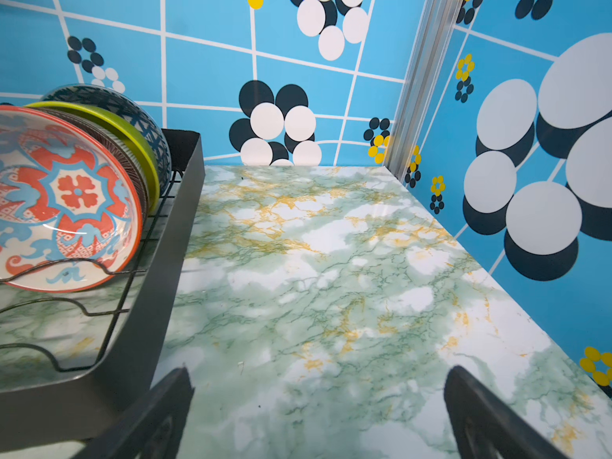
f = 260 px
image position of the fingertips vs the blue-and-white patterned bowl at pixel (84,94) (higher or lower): lower
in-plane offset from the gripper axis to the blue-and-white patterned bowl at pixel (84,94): left 20.5 centimetres and up 8.5 centimetres
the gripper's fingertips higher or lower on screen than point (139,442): higher
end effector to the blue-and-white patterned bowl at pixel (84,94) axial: 19.8 centimetres
